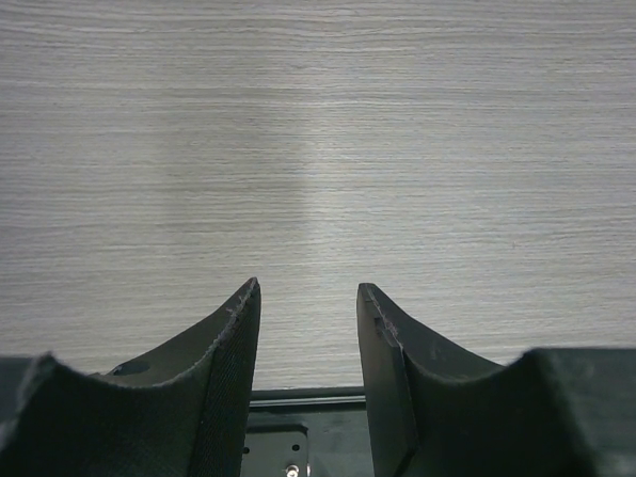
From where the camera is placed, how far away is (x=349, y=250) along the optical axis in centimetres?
32.2

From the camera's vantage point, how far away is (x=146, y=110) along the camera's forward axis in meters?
0.29

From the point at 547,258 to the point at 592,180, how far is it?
0.07 meters

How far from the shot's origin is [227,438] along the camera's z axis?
88mm

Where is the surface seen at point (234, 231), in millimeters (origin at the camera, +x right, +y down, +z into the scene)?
(-62, -6, 312)

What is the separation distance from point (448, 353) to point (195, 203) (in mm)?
256

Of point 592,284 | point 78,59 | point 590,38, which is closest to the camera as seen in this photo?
point 78,59

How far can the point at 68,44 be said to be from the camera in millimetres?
280

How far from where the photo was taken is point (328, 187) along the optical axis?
0.31 meters

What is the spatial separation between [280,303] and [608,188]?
27.8 cm

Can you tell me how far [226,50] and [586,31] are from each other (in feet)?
0.87

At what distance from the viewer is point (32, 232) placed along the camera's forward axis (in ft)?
0.98

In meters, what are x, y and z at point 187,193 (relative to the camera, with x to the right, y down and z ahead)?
(-0.095, -0.032, 0.304)

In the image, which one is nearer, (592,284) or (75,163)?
(75,163)

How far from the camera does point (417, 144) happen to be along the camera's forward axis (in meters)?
0.31

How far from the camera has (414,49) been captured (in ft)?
0.98

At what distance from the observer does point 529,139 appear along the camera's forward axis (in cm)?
31.8

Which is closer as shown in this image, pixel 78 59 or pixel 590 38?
pixel 78 59

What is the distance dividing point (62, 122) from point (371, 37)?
224mm

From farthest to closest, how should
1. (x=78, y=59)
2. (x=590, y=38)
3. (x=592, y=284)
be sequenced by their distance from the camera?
(x=592, y=284), (x=590, y=38), (x=78, y=59)

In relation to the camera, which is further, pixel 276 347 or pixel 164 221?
pixel 276 347

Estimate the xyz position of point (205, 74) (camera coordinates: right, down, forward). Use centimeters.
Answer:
(-7.8, -11.4, 29.0)

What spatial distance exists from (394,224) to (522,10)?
7.13 inches
